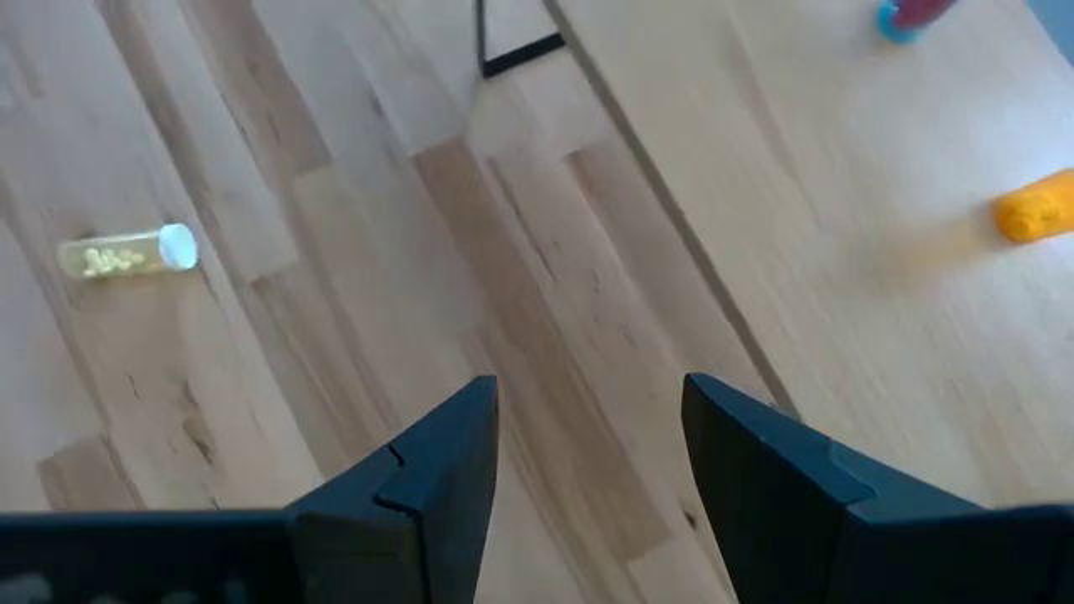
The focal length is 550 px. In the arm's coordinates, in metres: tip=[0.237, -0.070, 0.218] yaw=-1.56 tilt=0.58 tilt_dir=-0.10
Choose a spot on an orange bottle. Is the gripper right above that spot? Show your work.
Orange bottle: at (1031, 210)
Going straight down, the gripper lands at: (537, 412)
Gap right in the picture ≈ 0.186 m
Gap up in the picture ≈ 0.077 m
Picture right, in the arm's axes = (cos(yaw), sin(yaw)) = (cos(-1.56), sin(-1.56)) = (0.011, -1.000)
Picture up, in the arm's axes = (-sin(yaw), cos(yaw)) = (1.000, 0.011)
Move = gap right · picture right + gap up · picture up = 0.186 · (0.011, -1.000) + 0.077 · (1.000, 0.011) = (0.079, -0.185) m
New position = tip + move = (0.237, -0.070) + (0.079, -0.185) = (0.316, -0.255) m
Distance to move = √(0.079² + (-0.185)²) = 0.201 m
Lined up (within 0.02 m)? 0.201 ≥ 0.02, so no
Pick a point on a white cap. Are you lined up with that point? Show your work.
White cap: at (177, 249)
Going straight down, the gripper lands at: (537, 412)
Gap right in the picture ≈ -0.211 m
Gap up in the picture ≈ 0.089 m
Picture right, in the arm's axes = (cos(yaw), sin(yaw)) = (cos(-1.56), sin(-1.56)) = (0.011, -1.000)
Picture up, in the arm's axes = (-sin(yaw), cos(yaw)) = (1.000, 0.011)
Move = gap right · picture right + gap up · picture up = -0.211 · (0.011, -1.000) + 0.089 · (1.000, 0.011) = (0.087, 0.212) m
New position = tip + move = (0.237, -0.070) + (0.087, 0.212) = (0.324, 0.142) m
Distance to move = √(0.087² + 0.212²) = 0.229 m
Lined up (within 0.02 m)? 0.229 ≥ 0.02, so no
